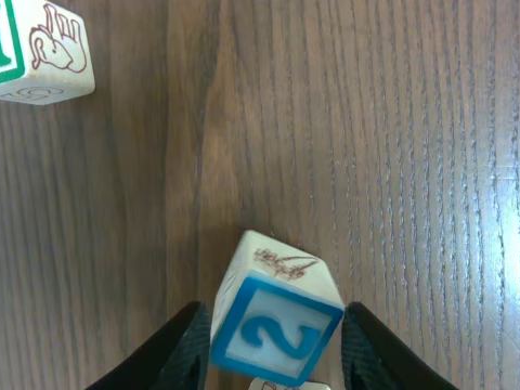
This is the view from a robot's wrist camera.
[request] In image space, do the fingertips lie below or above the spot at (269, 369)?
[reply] Above.
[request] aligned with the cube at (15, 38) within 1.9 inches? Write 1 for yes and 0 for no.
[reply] 0
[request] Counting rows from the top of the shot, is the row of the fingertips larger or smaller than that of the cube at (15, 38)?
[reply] Larger.
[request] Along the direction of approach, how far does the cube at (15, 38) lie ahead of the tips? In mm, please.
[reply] 51 millimeters.
